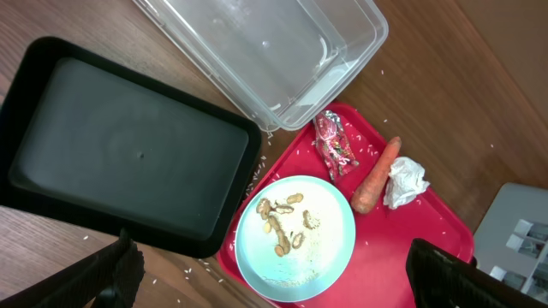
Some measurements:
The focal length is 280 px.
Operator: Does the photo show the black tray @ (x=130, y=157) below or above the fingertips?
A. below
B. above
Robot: B.
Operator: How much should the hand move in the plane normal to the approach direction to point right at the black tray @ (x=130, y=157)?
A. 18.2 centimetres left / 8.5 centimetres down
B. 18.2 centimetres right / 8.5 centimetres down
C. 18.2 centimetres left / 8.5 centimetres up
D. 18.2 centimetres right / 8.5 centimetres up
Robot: A.
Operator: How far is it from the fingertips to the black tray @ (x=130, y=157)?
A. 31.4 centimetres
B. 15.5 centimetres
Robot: A.
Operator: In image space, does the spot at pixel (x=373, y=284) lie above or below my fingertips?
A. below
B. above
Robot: A.
